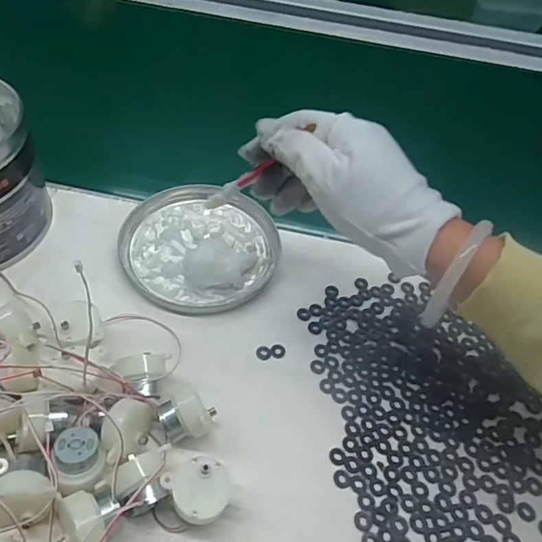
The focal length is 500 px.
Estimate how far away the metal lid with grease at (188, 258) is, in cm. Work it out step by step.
Opposite edges: (117, 247), (280, 247)
Physical size ~ 13.7 cm
Size in the image = 280 - 117 = 163 px
Distance from the camera = focal length * physical size / size in the image = 500 * 13.7 / 163 = 42.0 cm
